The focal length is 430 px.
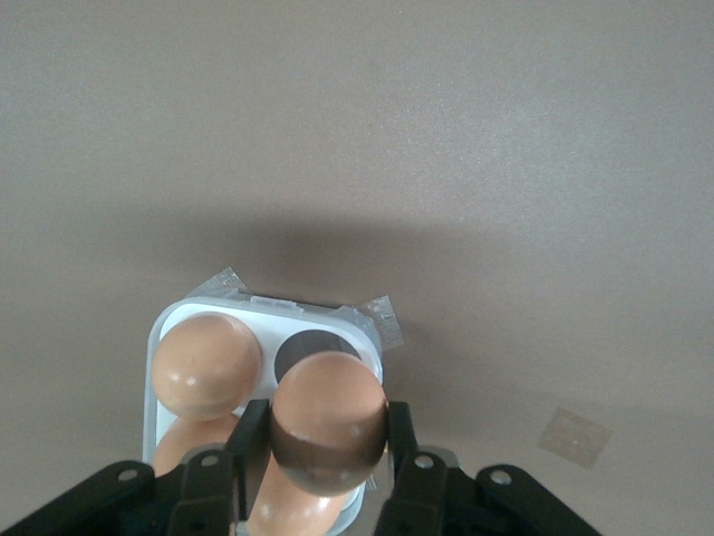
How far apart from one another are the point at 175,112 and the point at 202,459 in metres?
0.161

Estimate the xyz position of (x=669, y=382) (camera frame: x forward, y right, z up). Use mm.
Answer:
(200, 145, -53)

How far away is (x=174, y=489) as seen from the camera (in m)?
0.110

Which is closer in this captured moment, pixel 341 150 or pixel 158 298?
pixel 341 150

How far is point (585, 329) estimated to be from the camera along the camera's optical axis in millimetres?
200

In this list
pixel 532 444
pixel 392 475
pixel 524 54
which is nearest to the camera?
pixel 392 475

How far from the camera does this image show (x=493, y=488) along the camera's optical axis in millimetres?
103

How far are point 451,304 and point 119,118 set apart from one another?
7.24 inches

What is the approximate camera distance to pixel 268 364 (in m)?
0.191

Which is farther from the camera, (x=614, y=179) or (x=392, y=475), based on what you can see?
(x=614, y=179)

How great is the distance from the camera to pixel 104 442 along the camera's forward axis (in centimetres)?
23.9

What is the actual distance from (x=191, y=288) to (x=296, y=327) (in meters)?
0.069

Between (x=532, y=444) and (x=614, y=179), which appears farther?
(x=532, y=444)

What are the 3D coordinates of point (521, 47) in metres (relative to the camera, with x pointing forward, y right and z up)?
(0.184, 0.070, 0.096)

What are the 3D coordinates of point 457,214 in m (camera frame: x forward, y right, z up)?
(0.199, 0.045, 0.025)

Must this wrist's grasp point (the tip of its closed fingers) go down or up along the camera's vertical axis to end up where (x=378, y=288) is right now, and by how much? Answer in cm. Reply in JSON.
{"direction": "up", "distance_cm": 5.1}

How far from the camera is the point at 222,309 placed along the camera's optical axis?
187mm

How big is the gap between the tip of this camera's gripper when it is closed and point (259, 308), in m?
0.059

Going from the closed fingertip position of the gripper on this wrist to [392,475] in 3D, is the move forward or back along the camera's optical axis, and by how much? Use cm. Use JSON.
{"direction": "back", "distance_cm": 4.0}

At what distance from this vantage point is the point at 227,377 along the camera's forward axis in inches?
6.82

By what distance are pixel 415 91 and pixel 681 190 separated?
0.124m

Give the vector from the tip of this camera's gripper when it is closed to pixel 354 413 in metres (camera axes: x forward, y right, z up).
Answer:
(-0.019, 0.009, 0.012)

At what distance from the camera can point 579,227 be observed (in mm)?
193

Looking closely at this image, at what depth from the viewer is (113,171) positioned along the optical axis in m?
0.213

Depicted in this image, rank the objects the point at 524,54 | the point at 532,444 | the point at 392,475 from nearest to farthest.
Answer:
the point at 392,475, the point at 524,54, the point at 532,444

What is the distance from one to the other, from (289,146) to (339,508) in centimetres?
16.0

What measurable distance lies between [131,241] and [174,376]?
0.088 meters
